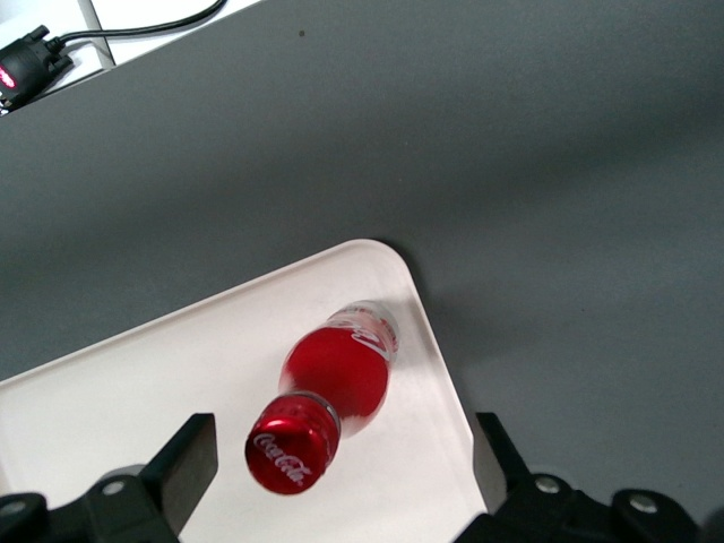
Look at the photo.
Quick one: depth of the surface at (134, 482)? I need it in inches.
3.9 inches.
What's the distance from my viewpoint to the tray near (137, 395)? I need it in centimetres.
It's roughly 33.5 centimetres from the lens.
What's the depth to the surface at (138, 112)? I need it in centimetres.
The surface at (138, 112) sits about 32.5 centimetres away.
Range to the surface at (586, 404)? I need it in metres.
Approximately 0.300 metres.
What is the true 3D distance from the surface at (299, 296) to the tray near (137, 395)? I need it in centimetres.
They're about 15.1 centimetres apart.
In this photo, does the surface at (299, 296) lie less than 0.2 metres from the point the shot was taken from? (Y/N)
N
